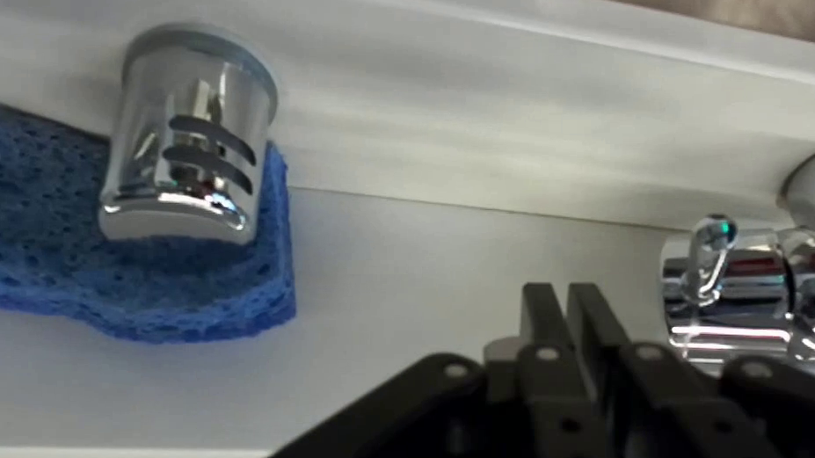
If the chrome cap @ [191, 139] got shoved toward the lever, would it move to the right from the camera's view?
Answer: Yes
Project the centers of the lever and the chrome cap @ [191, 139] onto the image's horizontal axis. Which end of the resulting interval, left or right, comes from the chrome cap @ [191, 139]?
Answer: Left
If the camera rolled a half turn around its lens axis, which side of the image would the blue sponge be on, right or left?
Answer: Right
